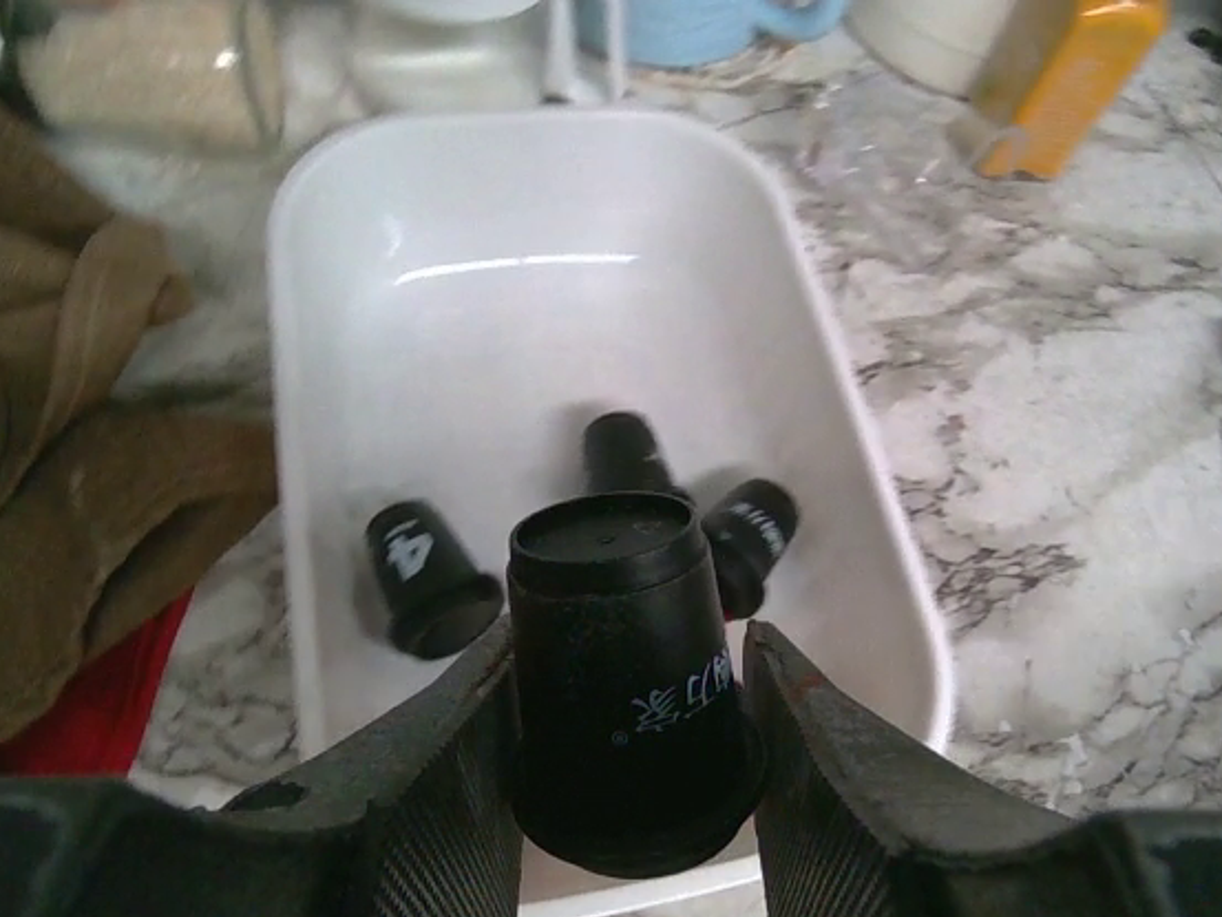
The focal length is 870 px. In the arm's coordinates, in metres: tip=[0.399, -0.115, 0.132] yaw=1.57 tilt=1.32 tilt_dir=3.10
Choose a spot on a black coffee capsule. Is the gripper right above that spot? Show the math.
Black coffee capsule: pixel (615, 628)
Where the gripper would land: (617, 637)
Gap right in the picture ≈ -0.003 m
Gap up in the picture ≈ -0.008 m
Picture right, in the arm's axes = (cos(yaw), sin(yaw)) = (cos(1.57), sin(1.57)) = (0.001, 1.000)
Picture up, in the arm's axes = (-sin(yaw), cos(yaw)) = (-1.000, 0.001)
Move = gap right × picture right + gap up × picture up = -0.003 × (0.001, 1.000) + (-0.008) × (-1.000, 0.001) = (0.008, -0.003) m
Goal = tip + move = (0.399, -0.115) + (0.008, -0.003) = (0.407, -0.118) m
Length of the move = √(0.008² + (-0.003)²) = 0.009 m
Lined up (within 0.02 m)? 0.009 < 0.02, so yes
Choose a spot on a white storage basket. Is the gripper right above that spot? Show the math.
White storage basket: pixel (334, 244)
Where the gripper would land: (617, 637)
Gap right in the picture ≈ -0.084 m
Gap up in the picture ≈ 0.157 m
Picture right, in the arm's axes = (cos(yaw), sin(yaw)) = (cos(1.57), sin(1.57)) = (0.001, 1.000)
Picture up, in the arm's axes = (-sin(yaw), cos(yaw)) = (-1.000, 0.001)
Move = gap right × picture right + gap up × picture up = -0.084 × (0.001, 1.000) + 0.157 × (-1.000, 0.001) = (-0.157, -0.084) m
Goal = tip + move = (0.399, -0.115) + (-0.157, -0.084) = (0.242, -0.199) m
Length of the move = √((-0.157)² + (-0.084)²) = 0.178 m
Lined up (within 0.02 m)? 0.178 ≥ 0.02, so no
